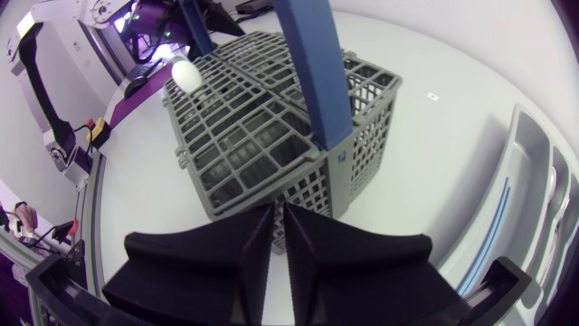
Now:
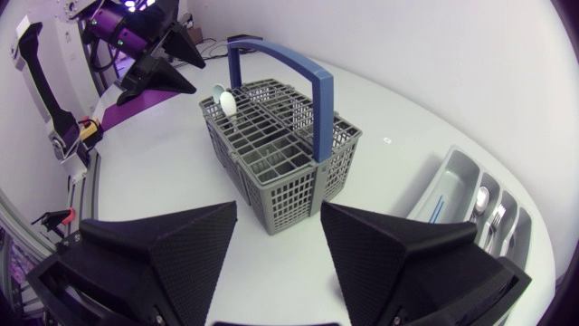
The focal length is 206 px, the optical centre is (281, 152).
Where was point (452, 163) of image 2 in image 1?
[519, 131]
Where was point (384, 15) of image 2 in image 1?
out of view
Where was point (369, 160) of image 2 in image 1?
[414, 126]
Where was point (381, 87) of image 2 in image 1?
[416, 31]
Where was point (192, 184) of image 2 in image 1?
[185, 177]
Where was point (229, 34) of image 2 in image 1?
[241, 2]
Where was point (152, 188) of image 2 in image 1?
[147, 186]
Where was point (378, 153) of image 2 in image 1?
[425, 115]
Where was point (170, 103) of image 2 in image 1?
hidden
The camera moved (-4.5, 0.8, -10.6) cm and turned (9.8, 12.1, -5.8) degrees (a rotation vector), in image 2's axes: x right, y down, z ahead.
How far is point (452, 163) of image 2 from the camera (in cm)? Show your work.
In image 1: (519, 131)
Lens distortion: too large to triangulate
Depth ≈ 31.3 cm
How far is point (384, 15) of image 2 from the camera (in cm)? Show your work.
In image 1: out of view, so can't triangulate
Depth ≈ 48.9 cm
